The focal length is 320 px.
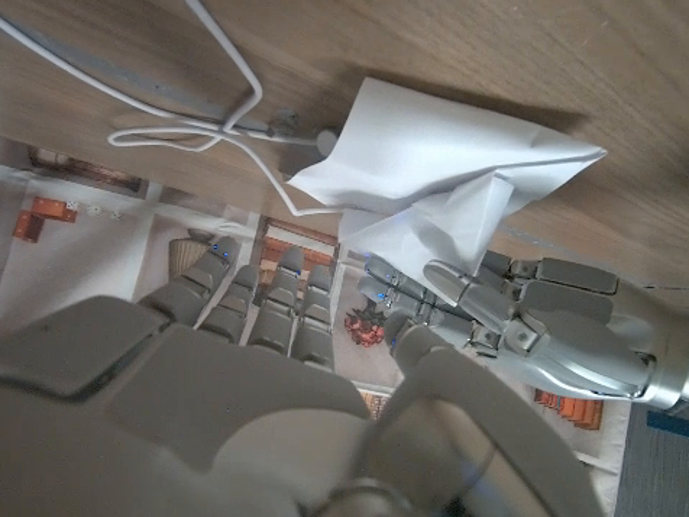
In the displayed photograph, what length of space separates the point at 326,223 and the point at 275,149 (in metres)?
0.246

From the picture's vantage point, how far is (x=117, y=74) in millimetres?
193

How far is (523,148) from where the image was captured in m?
0.176

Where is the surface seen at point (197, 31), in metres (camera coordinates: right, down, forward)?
(-0.072, -0.102, 0.152)

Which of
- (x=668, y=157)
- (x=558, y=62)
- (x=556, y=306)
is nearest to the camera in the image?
(x=558, y=62)

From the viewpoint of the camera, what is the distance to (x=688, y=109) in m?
0.169

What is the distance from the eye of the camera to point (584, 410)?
2.908ft

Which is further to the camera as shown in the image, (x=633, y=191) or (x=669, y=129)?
(x=633, y=191)

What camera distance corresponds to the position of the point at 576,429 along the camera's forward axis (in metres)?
0.884

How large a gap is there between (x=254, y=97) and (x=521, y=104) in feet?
0.475

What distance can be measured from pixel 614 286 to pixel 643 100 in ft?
0.411

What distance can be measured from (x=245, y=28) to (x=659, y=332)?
284mm

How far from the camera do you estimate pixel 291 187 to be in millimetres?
349

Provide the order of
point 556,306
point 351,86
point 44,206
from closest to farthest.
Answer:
point 351,86 → point 556,306 → point 44,206

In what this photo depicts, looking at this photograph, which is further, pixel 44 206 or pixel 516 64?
pixel 44 206

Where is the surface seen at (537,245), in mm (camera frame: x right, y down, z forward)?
(229, -14, 422)

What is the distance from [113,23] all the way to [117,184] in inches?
12.87

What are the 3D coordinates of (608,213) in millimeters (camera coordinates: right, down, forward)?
(216, -34, 298)

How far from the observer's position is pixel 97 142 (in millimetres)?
307

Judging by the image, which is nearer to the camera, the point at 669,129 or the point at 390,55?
the point at 390,55

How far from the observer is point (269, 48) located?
15.8cm

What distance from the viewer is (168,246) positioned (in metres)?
0.439

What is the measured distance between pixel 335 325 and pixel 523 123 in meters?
0.445
